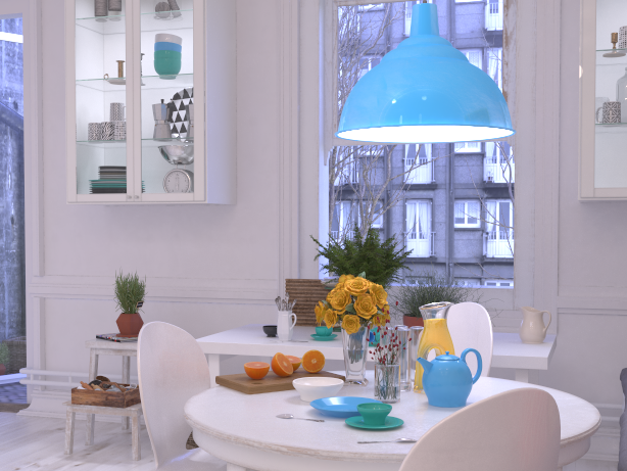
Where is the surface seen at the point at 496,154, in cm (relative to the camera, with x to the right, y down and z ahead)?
(157, -69, 782)

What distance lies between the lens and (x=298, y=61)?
4.86 meters

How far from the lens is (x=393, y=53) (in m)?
2.78

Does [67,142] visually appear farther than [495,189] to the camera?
No

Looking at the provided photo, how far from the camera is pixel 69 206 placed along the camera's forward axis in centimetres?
527

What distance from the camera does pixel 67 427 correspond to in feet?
14.5

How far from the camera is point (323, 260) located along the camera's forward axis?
4.93m

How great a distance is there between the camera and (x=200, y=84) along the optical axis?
458 centimetres

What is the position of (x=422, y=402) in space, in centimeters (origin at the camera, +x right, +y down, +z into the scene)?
(31, 47, 254)

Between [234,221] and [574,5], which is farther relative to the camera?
[234,221]

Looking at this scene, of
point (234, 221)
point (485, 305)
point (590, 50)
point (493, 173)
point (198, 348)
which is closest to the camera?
point (198, 348)

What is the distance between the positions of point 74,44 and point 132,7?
384 mm

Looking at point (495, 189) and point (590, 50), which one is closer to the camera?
point (590, 50)

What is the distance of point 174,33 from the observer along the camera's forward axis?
15.2 feet

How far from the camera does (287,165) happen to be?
4858 mm

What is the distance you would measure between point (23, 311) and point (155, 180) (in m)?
2.24

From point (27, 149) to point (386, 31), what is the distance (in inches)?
88.6

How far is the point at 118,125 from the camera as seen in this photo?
4.72m

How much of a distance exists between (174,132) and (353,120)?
207 cm

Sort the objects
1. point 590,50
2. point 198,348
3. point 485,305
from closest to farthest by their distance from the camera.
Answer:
1. point 198,348
2. point 590,50
3. point 485,305

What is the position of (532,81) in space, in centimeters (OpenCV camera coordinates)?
(108, -76, 451)

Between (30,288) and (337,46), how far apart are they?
7.50 feet

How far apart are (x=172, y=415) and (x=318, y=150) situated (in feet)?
7.92
